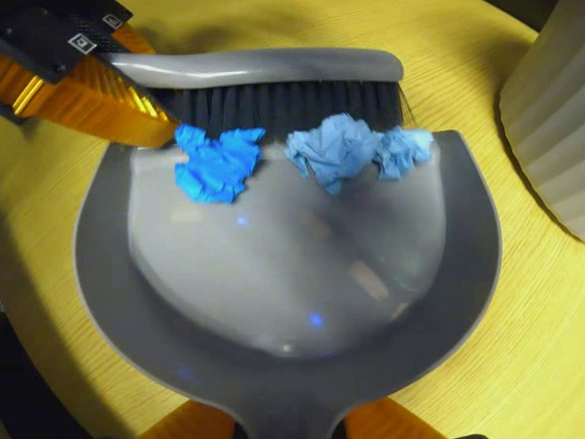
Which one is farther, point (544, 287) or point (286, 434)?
point (544, 287)

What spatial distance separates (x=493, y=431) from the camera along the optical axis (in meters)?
0.13

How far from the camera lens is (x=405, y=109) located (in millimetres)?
212

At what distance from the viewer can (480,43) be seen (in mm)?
249

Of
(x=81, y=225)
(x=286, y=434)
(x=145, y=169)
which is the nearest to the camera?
(x=286, y=434)

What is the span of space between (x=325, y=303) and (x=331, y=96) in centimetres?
12.3

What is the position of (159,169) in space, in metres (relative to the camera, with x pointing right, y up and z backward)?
(-0.083, 0.037, -0.181)

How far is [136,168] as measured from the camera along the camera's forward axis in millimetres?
182

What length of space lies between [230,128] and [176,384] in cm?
13.9

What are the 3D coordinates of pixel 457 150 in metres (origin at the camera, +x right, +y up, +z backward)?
(0.094, 0.046, -0.157)

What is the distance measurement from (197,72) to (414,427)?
185mm

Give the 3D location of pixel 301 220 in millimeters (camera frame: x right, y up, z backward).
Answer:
(5, -1, -168)

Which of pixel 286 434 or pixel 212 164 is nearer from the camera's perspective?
pixel 286 434

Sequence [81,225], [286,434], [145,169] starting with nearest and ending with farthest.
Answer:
1. [286,434]
2. [81,225]
3. [145,169]

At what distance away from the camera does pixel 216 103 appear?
0.15 meters

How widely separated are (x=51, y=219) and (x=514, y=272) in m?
0.35

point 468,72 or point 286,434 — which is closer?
point 286,434

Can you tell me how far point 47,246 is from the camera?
0.19 m

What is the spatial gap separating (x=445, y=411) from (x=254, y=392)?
0.13 metres

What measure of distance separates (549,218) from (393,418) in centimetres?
20.9

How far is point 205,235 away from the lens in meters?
0.17

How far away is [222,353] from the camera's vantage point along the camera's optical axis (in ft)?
0.45

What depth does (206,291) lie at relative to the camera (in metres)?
0.15
